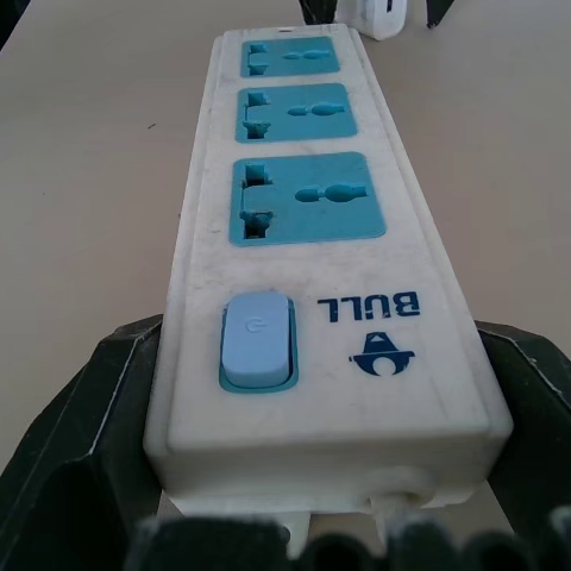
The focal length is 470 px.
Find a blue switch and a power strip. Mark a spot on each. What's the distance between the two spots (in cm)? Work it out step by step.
Blue switch: pixel (258, 327), depth ≈ 7.7 cm
Power strip: pixel (324, 381), depth ≈ 7.4 cm
Difference in the image plane ≈ 1.3 cm
Depth difference = 7.7 − 7.4 = 0.3 cm
Distance = √(difference in the image plane² + depth difference²) = √(1.3² + 0.3²) = 1.3 cm
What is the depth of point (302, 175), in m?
0.112
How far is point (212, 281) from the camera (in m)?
0.088
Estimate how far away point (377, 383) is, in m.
0.073
